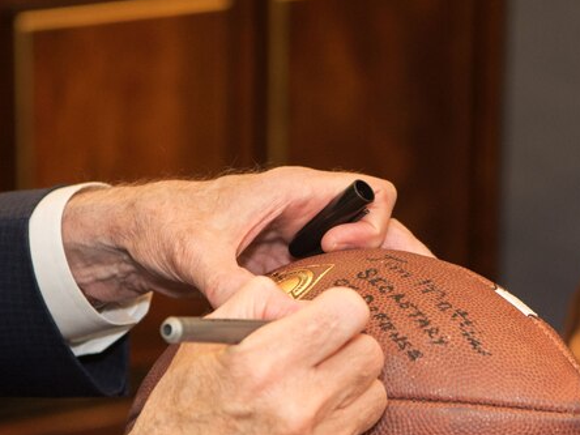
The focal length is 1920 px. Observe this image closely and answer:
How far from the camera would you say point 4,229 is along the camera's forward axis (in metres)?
1.63

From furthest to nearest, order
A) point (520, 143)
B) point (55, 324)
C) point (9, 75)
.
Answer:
point (520, 143), point (9, 75), point (55, 324)

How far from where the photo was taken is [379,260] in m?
1.39

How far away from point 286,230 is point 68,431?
1790mm

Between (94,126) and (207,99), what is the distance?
0.21 meters

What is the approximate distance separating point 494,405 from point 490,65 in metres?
2.30

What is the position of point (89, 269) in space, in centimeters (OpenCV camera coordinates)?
(-17, 4, 161)

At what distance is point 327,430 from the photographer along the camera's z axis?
1217 millimetres

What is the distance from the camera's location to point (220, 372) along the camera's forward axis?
1.20 m

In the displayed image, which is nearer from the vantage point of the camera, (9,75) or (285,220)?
(285,220)

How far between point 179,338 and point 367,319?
0.14 meters

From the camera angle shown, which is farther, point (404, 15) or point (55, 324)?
point (404, 15)

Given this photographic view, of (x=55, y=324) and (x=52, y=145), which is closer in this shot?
(x=55, y=324)

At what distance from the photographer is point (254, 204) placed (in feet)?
4.85

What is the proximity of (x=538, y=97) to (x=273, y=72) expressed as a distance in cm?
175

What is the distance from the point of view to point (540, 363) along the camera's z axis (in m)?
1.32

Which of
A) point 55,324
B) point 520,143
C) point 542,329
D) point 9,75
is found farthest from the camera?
point 520,143

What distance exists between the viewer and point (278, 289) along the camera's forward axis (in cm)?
127

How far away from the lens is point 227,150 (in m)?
3.35

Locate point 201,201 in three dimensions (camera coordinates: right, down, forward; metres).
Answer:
(-0.07, -0.01, 1.49)

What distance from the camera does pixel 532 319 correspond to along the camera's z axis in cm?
138

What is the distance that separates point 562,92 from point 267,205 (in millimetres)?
3629

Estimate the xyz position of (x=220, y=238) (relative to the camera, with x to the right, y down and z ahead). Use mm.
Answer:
(-53, 16, 1455)
